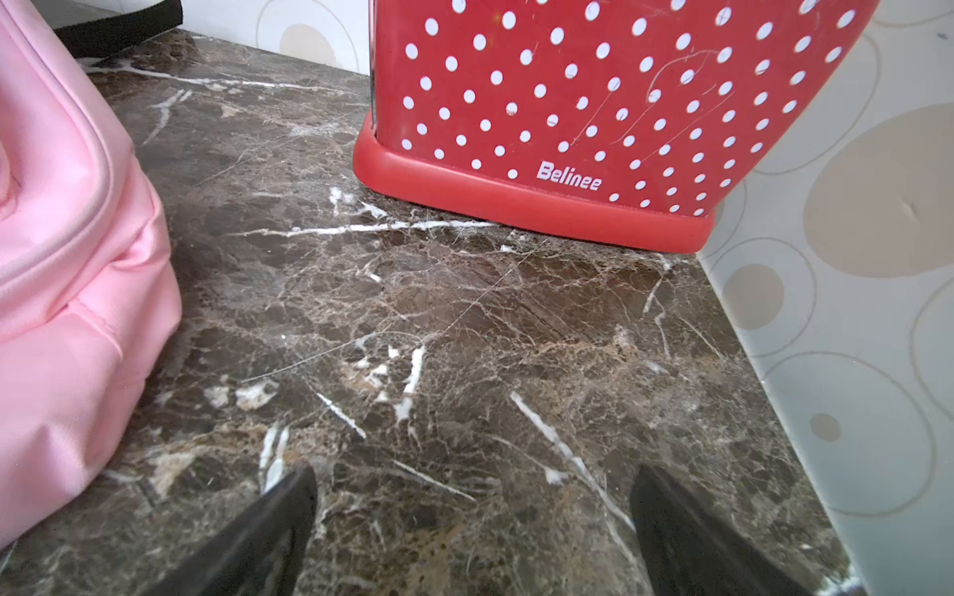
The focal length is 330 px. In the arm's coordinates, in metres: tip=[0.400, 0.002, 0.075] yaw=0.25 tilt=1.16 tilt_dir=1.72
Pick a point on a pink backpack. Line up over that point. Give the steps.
Pink backpack: pixel (91, 307)
Where the gripper would land: (441, 520)
Offset right in the picture ≈ -0.142 m
Offset up in the picture ≈ 0.054 m
Picture right, in the arm's axes = (cos(yaw), sin(yaw)) = (cos(0.25), sin(0.25)) = (0.969, 0.247)
Picture up, in the arm's axes = (-sin(yaw), cos(yaw)) = (-0.247, 0.969)
Move = offset right · picture right + offset up · picture up = -0.142 · (0.969, 0.247) + 0.054 · (-0.247, 0.969) = (-0.151, 0.017) m
Goal = tip + move = (0.400, 0.002) + (-0.151, 0.017) = (0.249, 0.019) m
Distance to move = √((-0.151)² + 0.017²) = 0.152 m
Lined up already (within 0.02 m)? 0.152 ≥ 0.02, so no
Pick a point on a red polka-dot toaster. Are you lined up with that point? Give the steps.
Red polka-dot toaster: pixel (578, 118)
Where the gripper would land: (441, 520)
Offset right in the picture ≈ 0.054 m
Offset up in the picture ≈ 0.177 m
Picture right, in the arm's axes = (cos(yaw), sin(yaw)) = (cos(0.25), sin(0.25)) = (0.969, 0.247)
Picture up, in the arm's axes = (-sin(yaw), cos(yaw)) = (-0.247, 0.969)
Move = offset right · picture right + offset up · picture up = 0.054 · (0.969, 0.247) + 0.177 · (-0.247, 0.969) = (0.009, 0.185) m
Goal = tip + move = (0.400, 0.002) + (0.009, 0.185) = (0.409, 0.187) m
Distance to move = √(0.009² + 0.185²) = 0.185 m
Lined up (within 0.02 m)? 0.185 ≥ 0.02, so no
